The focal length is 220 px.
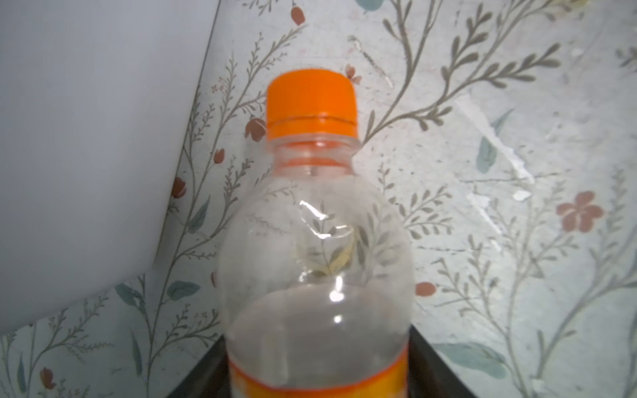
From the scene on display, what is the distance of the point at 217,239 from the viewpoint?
120 mm

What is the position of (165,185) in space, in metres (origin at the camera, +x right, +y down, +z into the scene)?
(-0.079, -0.006, 0.115)

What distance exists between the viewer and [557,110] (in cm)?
8.4

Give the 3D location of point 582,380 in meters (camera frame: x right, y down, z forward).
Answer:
(0.103, 0.066, 0.087)

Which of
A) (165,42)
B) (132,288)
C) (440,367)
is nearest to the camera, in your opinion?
(440,367)

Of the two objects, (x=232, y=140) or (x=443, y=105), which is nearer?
(x=443, y=105)

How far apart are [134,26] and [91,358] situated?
0.624ft

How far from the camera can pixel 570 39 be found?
0.082 metres

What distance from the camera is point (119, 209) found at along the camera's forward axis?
96 millimetres

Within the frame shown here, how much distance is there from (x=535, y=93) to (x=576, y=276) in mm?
67

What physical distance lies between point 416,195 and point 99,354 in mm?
215

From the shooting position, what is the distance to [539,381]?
9.0 centimetres

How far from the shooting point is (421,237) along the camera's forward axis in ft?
0.319

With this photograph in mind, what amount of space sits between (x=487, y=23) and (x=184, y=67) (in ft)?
0.425

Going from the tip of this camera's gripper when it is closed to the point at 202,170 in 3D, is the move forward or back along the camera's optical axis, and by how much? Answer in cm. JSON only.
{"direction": "forward", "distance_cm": 2.6}

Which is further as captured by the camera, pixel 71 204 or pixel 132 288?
pixel 132 288

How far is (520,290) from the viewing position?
0.295 ft

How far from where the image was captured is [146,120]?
3.72 inches

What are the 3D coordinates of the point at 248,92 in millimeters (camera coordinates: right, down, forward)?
(-35, -50, 112)

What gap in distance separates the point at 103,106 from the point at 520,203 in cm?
15.9

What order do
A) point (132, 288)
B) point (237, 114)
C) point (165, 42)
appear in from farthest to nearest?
point (132, 288) → point (237, 114) → point (165, 42)

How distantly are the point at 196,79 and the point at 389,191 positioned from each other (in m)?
0.107

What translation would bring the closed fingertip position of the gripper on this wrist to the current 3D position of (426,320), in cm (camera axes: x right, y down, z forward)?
(4.8, -0.1, 0.4)

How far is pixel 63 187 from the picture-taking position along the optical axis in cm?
7.6

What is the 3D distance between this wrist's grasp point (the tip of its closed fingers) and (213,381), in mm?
42

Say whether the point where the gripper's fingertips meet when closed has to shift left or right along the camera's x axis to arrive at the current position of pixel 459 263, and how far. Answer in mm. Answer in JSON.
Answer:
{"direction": "right", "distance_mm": 60}

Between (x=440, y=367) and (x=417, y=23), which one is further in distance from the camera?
(x=417, y=23)
